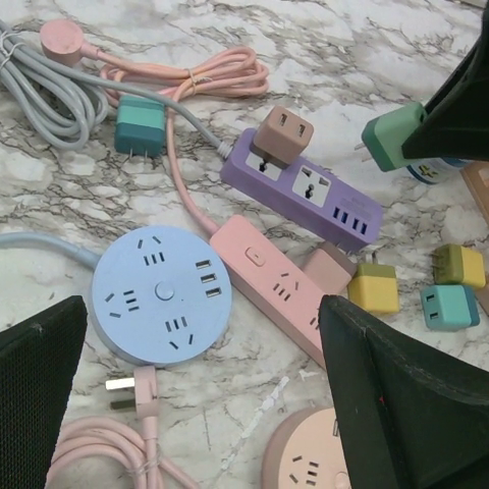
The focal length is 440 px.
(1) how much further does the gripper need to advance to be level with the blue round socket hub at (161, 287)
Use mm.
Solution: That'd be 112 mm.
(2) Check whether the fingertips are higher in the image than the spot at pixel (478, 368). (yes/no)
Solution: Yes.
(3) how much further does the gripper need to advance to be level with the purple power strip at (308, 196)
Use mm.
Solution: That'd be 220 mm.
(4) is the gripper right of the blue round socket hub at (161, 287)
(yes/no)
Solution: Yes.
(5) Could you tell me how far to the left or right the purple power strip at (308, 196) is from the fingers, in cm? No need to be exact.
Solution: Should be 9 cm to the right.
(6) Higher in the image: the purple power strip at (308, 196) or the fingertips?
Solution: In the image, the purple power strip at (308, 196) appears higher than the fingertips.
